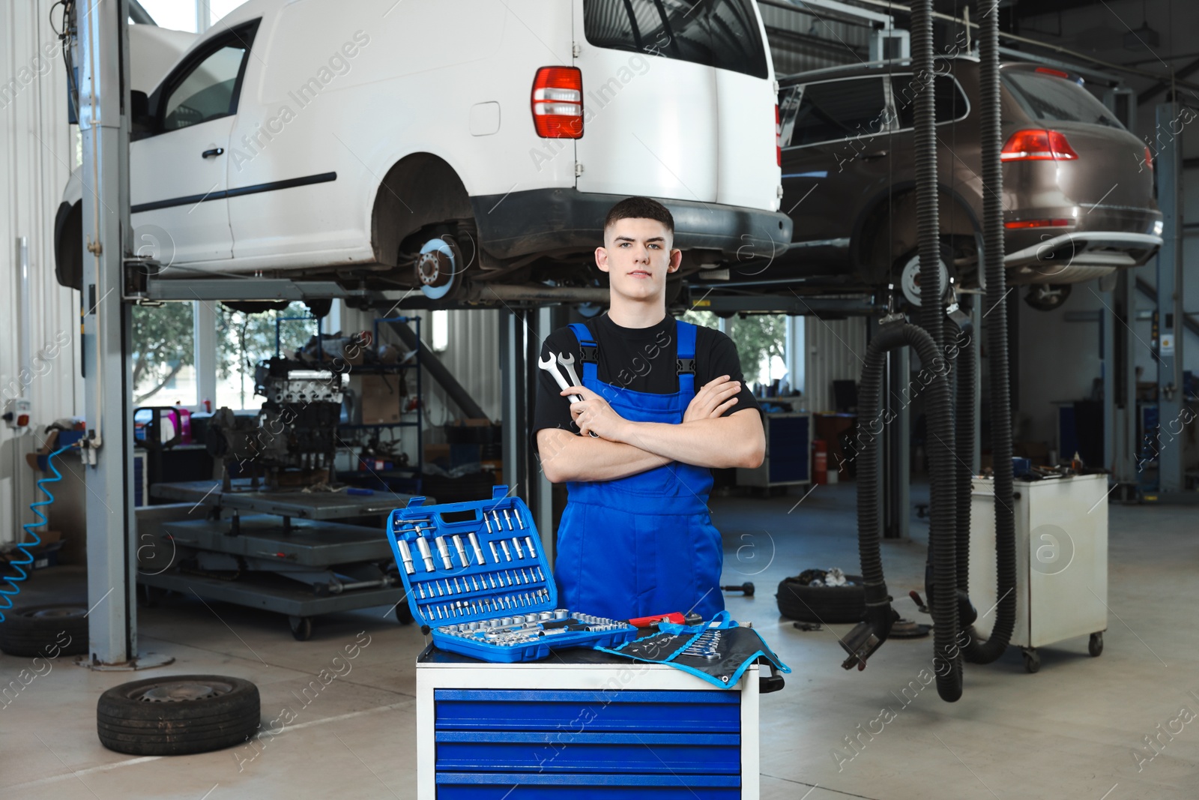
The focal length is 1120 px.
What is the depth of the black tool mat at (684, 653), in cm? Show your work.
Edge pixels: (600, 648), (790, 670)
Real size ≈ 30.1 cm
Apparent size = √((790 − 600)² + (670 − 648)²) = 191 px
Distance from the camera = focal length × real size / apparent size = 1120 × 30.1 / 191 = 176.5 cm
